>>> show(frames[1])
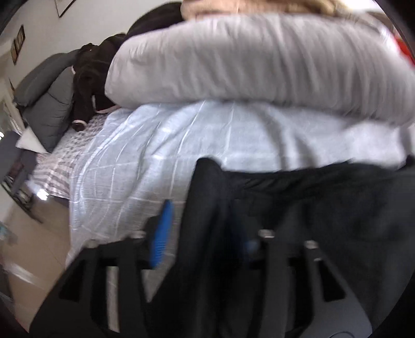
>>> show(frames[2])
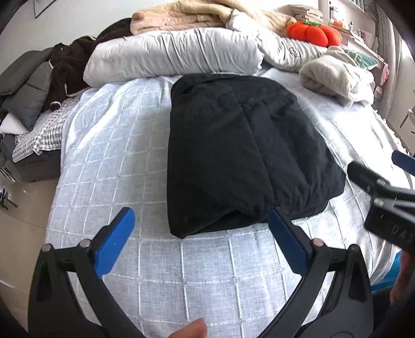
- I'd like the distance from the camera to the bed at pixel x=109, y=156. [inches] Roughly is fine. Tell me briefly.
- Maybe 13 inches.
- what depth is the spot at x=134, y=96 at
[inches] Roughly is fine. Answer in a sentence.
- Its depth is about 20 inches.
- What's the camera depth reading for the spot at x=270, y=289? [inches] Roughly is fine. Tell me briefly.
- 6 inches from the camera.
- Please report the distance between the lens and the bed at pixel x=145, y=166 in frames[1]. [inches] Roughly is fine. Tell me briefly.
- Looks like 11 inches.
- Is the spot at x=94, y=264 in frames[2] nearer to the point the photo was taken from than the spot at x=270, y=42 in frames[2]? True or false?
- True.
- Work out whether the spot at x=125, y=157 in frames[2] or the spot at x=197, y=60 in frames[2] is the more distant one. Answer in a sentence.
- The spot at x=197, y=60 in frames[2] is more distant.
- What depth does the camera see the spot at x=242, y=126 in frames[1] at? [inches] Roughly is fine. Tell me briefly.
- Close to 10 inches.
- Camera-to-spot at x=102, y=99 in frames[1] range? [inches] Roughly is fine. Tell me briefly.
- 25 inches or so.
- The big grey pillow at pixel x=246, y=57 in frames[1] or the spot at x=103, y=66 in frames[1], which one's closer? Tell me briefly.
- The big grey pillow at pixel x=246, y=57 in frames[1].
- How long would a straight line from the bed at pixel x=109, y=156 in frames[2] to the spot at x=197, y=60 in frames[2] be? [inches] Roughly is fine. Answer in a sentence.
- That's roughly 17 inches.
